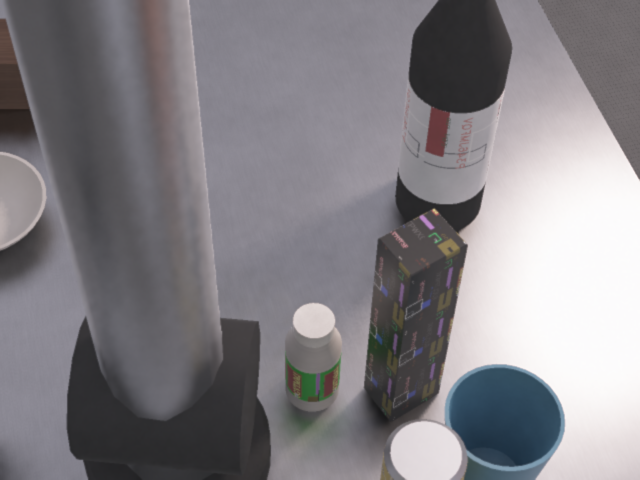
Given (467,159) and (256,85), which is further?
(256,85)

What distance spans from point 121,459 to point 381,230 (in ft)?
1.11

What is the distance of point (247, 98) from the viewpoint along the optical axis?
112.0 cm

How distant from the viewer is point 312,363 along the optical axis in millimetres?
866

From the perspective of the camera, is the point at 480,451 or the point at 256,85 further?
the point at 256,85

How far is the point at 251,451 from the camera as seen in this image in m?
0.86

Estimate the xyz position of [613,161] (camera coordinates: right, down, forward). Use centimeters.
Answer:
(26.7, -7.1, 108.2)

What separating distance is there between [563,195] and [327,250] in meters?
0.22

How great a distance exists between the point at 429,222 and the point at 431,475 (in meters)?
0.17

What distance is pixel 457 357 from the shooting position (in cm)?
95.3

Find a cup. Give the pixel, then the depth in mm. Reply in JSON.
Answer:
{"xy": [505, 422], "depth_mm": 873}

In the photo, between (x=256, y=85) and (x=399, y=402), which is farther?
(x=256, y=85)

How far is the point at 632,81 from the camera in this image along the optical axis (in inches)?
95.71

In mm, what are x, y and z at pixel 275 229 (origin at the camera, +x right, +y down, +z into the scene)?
(-38, -9, 1027)

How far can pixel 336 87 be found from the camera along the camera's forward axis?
44.54 inches

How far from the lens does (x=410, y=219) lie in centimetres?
103.0

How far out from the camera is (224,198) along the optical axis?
104.7 cm

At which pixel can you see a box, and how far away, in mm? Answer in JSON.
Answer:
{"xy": [412, 312], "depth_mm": 800}

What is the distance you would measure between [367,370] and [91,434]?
0.23m
